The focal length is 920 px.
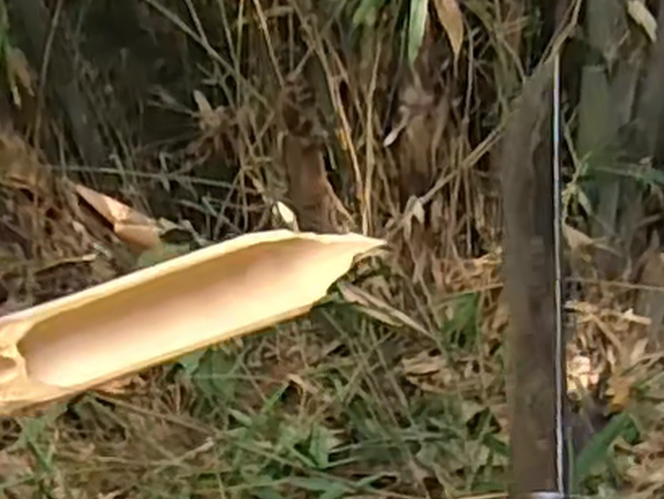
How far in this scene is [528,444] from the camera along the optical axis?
0.415 meters

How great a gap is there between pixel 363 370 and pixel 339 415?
103 millimetres

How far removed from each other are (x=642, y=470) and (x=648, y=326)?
1.464 feet

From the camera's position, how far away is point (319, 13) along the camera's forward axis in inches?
94.98

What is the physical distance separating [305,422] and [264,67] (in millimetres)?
906

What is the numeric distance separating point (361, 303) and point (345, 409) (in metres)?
0.246

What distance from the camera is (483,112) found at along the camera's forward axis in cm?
242.1

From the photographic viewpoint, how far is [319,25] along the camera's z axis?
2.328 metres

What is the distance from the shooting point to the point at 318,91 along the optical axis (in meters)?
2.371

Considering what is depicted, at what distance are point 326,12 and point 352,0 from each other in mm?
73

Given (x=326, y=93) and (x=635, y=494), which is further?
(x=326, y=93)

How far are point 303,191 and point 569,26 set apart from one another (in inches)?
31.33

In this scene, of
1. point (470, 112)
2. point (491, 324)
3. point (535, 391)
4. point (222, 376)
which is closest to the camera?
point (535, 391)

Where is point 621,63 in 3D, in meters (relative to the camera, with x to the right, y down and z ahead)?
(0.703, -0.444, 2.307)

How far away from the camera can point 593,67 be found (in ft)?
7.555

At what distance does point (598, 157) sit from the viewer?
2393 millimetres

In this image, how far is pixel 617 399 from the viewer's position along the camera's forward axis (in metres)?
2.021

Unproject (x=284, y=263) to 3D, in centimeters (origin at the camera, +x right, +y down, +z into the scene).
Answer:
(-1.9, 0.6, 36.7)

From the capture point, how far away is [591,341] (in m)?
2.249

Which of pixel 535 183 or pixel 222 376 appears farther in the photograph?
pixel 222 376

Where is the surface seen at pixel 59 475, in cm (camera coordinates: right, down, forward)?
(-57.9, 47.9, 190.4)

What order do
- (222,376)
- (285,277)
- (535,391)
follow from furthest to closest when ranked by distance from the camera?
(222,376), (535,391), (285,277)

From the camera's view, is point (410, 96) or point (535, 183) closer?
point (535, 183)
